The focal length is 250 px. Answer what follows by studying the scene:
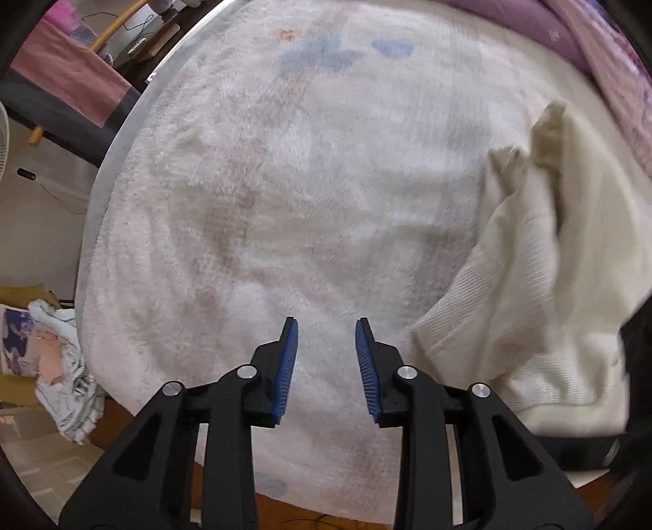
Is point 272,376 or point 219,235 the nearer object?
point 272,376

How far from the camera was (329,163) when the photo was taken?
0.675 ft

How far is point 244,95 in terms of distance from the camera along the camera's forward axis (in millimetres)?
229

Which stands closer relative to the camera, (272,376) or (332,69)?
(272,376)

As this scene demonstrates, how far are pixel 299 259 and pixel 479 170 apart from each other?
0.618 feet

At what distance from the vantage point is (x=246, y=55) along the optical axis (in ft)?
0.798

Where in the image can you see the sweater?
(542, 294)

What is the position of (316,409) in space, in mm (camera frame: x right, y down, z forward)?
(-8, 118, 175)

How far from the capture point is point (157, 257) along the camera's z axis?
208 millimetres

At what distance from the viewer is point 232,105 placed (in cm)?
22.8

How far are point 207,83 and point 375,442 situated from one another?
1.441 ft

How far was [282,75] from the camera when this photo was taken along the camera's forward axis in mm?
229

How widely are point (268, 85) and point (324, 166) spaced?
137 millimetres

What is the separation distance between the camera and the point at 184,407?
0.060 m

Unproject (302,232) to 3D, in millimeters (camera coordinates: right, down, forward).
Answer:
(-20, -25, 200)

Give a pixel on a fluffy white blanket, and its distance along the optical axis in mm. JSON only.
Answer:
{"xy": [285, 195], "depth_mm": 205}

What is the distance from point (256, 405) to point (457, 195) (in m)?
0.213

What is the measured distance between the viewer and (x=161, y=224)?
213mm
